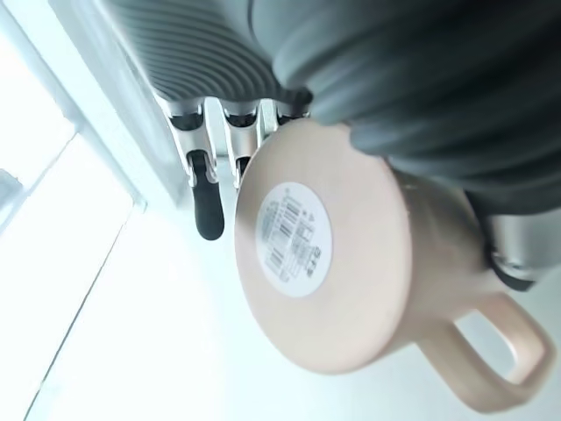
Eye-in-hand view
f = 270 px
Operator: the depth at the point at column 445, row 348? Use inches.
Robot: Approximately 3.7 in.
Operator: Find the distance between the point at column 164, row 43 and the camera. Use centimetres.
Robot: Approximately 7.7 cm.
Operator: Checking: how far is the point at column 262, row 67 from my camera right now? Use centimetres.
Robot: Approximately 8.1 cm.
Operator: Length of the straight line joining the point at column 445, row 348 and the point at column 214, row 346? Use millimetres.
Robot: Approximately 1220 mm.
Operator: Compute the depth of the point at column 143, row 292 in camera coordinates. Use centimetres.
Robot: Approximately 145.7 cm.
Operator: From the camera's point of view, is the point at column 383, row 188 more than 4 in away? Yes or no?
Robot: No.
